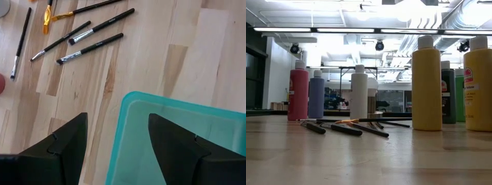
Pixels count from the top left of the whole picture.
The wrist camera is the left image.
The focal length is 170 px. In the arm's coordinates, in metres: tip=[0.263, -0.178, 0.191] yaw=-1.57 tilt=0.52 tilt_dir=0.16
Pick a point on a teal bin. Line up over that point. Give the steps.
Teal bin: pixel (177, 113)
Where the gripper would land: (118, 122)
Gap right in the picture ≈ 0.100 m
Gap up in the picture ≈ 0.014 m
Picture right, in the arm's axes = (cos(yaw), sin(yaw)) = (cos(-1.57), sin(-1.57)) = (0.001, -1.000)
Picture up, in the arm's axes = (-sin(yaw), cos(yaw)) = (1.000, 0.001)
Move = gap right × picture right + gap up × picture up = 0.100 × (0.001, -1.000) + 0.014 × (1.000, 0.001) = (0.014, -0.100) m
Goal = tip + move = (0.263, -0.178) + (0.014, -0.100) = (0.277, -0.278) m
Length of the move = √(0.014² + (-0.100)²) = 0.101 m
Lined up to begin with (within 0.02 m)? 0.101 ≥ 0.02, so no
